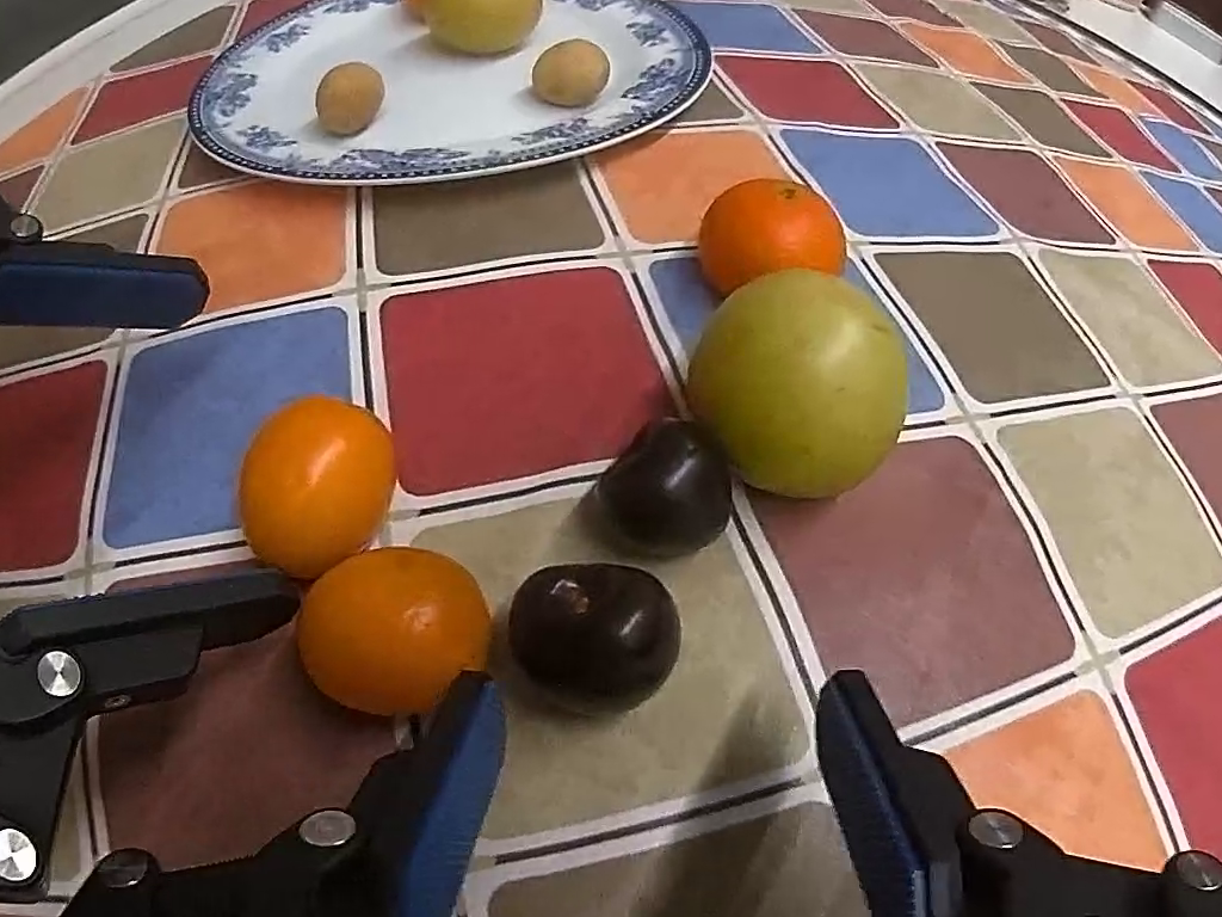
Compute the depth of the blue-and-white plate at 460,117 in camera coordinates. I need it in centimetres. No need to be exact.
The camera is 24 centimetres from the blue-and-white plate at 460,117.

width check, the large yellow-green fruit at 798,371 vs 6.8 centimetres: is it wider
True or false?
false

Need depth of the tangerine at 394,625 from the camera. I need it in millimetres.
113 millimetres.

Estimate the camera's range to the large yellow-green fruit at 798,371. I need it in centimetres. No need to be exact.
Maybe 14 centimetres.

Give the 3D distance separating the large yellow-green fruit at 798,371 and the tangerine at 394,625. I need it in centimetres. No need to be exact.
That's roughly 9 centimetres.

